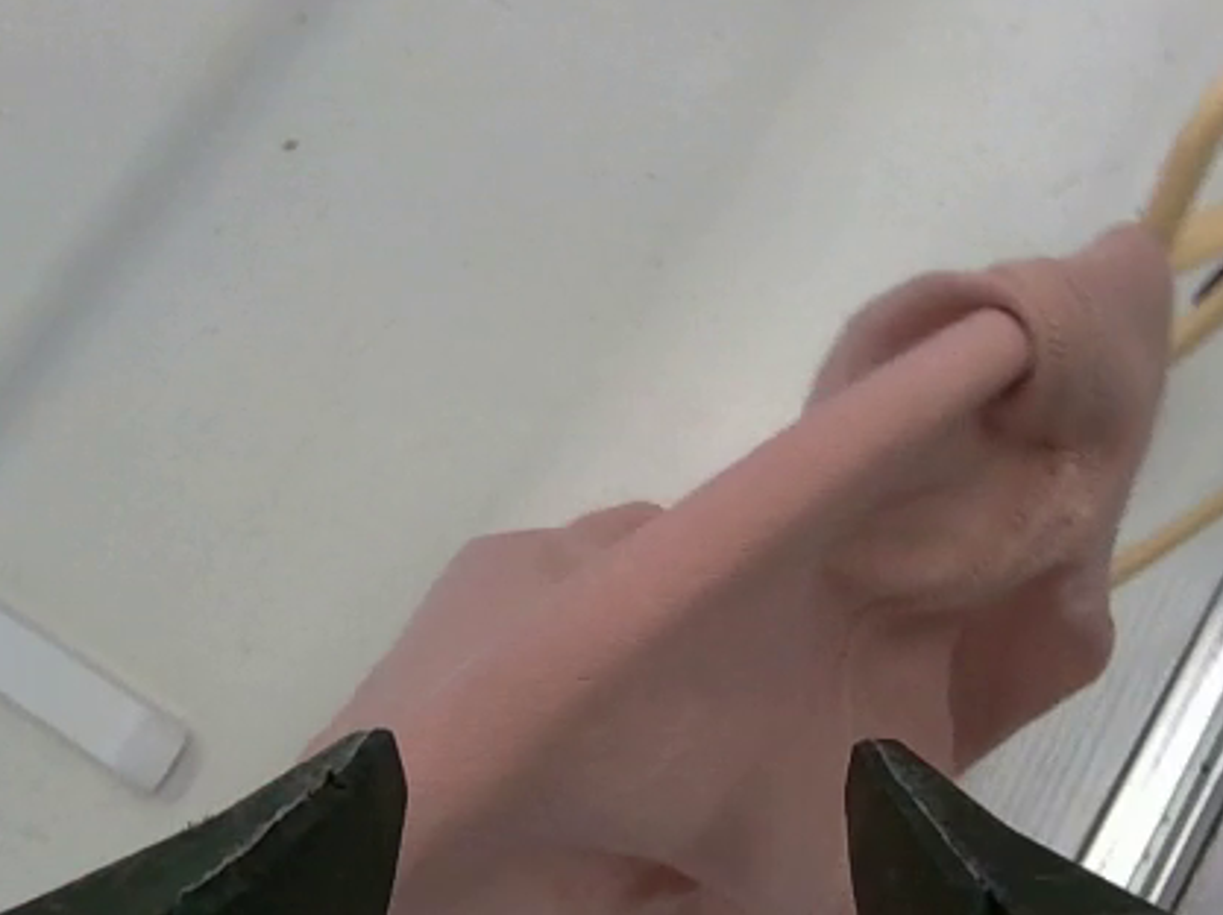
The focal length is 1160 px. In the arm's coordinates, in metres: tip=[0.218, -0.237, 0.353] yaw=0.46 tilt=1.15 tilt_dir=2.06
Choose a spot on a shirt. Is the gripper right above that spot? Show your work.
Shirt: at (714, 655)
Where the gripper would land: (648, 809)
Offset right in the picture ~ 0.011 m
Offset up in the picture ~ 0.025 m
Picture right, in the arm's axes = (cos(yaw), sin(yaw)) = (cos(0.46), sin(0.46)) = (0.896, 0.444)
Picture up, in the arm's axes = (-sin(yaw), cos(yaw)) = (-0.444, 0.896)
Move = offset right * picture right + offset up * picture up = 0.011 * (0.896, 0.444) + 0.025 * (-0.444, 0.896) = (-0.001, 0.027) m
Target = tip + move = (0.218, -0.237) + (-0.001, 0.027) = (0.217, -0.210) m
Distance to move = sqrt((-0.001)**2 + 0.027**2) = 0.027 m
Lined up (within 0.02 m)? 0.027 >= 0.02, so no
